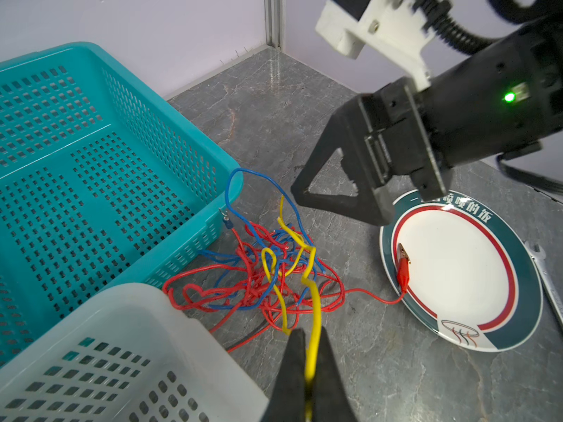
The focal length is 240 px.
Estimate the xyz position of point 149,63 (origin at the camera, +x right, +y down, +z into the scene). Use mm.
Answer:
(-238, -252, 453)

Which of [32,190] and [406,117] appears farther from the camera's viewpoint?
[32,190]

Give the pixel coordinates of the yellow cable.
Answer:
(314,292)

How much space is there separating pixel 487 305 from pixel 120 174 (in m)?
0.521

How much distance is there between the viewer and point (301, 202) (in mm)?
175

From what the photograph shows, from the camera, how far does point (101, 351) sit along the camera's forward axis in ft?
0.632

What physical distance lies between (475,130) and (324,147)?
0.081m

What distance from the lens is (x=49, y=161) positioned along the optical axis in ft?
1.260

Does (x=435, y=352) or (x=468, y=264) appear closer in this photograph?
(x=435, y=352)

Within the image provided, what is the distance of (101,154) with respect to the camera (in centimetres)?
39.1

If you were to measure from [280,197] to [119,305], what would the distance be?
0.221m

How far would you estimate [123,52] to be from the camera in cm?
41.7

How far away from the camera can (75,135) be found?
0.397 meters

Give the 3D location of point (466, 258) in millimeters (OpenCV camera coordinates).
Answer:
(249, 60, 297)

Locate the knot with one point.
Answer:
[271,270]

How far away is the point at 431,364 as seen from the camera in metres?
0.245

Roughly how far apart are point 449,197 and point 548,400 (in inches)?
9.14

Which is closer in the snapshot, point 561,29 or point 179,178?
point 561,29

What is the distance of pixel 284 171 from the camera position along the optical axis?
379 mm
